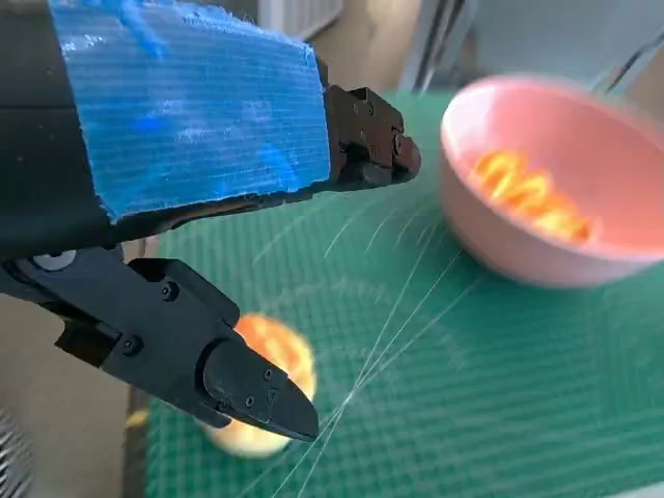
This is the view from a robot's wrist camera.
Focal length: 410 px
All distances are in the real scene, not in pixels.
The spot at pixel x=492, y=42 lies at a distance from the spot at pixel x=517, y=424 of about 111.2 centimetres.
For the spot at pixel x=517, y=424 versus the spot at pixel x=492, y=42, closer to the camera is the spot at pixel x=517, y=424.
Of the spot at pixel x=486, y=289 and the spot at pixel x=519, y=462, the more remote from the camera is the spot at pixel x=486, y=289.
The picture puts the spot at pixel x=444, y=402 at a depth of 27.2 centimetres.
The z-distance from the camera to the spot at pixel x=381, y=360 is 28.5 centimetres.
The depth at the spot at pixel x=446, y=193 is 30.8 centimetres.
